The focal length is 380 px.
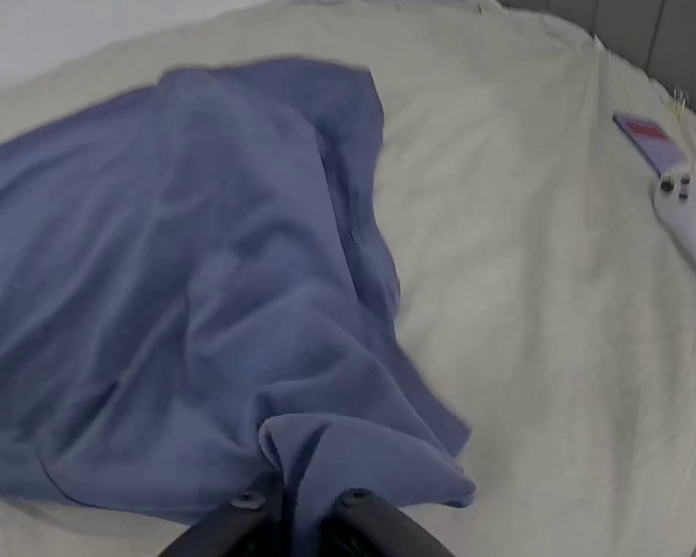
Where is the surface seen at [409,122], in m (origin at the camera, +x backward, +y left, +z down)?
(-0.327, -0.058, -0.142)

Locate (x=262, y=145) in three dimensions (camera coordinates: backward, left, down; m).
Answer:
(-0.257, 0.059, -0.096)

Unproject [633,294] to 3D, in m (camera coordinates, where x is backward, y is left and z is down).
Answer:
(-0.213, -0.194, 0.007)

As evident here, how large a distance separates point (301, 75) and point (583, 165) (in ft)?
0.89

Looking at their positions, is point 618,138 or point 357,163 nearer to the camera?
point 357,163

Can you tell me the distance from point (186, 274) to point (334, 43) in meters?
0.44

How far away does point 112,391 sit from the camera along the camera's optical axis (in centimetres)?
16.2

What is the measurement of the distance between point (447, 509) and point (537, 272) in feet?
0.49

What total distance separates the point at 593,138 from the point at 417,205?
23.1 cm

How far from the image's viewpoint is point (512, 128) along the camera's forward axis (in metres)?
0.32

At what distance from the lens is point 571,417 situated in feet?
0.55

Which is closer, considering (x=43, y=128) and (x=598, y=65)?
(x=43, y=128)

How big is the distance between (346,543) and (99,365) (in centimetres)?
17.0

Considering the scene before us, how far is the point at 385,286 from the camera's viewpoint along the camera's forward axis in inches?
8.03

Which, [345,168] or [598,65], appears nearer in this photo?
[345,168]

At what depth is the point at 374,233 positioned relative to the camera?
9.15 inches

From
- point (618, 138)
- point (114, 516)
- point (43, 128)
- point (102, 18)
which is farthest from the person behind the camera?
point (102, 18)

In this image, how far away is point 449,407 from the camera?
174 mm

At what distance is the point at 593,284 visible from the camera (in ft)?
0.71

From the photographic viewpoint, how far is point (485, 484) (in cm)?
15.2

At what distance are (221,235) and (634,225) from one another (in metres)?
0.31

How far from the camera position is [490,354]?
0.19 m

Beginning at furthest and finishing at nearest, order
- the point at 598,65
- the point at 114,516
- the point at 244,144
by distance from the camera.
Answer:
the point at 598,65
the point at 244,144
the point at 114,516
